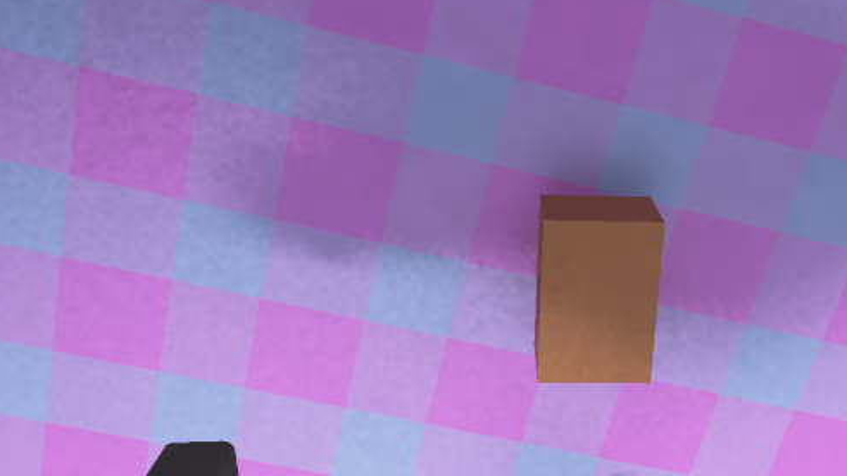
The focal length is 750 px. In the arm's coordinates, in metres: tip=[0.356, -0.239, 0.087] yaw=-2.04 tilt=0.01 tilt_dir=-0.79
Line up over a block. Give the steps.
Block: pixel (597, 288)
Going straight down, the gripper lands at: (558, 292)
Error right in the picture ≈ 0.008 m
Error up in the picture ≈ 0.000 m
Picture right, in the arm's axes = (cos(yaw), sin(yaw)) = (cos(-2.04), sin(-2.04)) = (-0.452, -0.892)
Picture up, in the arm's axes = (-sin(yaw), cos(yaw)) = (0.892, -0.452)
Move = error right * picture right + error up * picture up = 0.008 * (-0.452, -0.892) + 0.000 * (0.892, -0.452) = (-0.004, -0.007) m
Goal = tip + move = (0.356, -0.239) + (-0.004, -0.007) = (0.352, -0.246) m
Distance to move = sqrt((-0.004)^2 + (-0.007)^2) = 0.008 m
Lined up to begin with (within 0.02 m)? 0.008 < 0.02, so yes
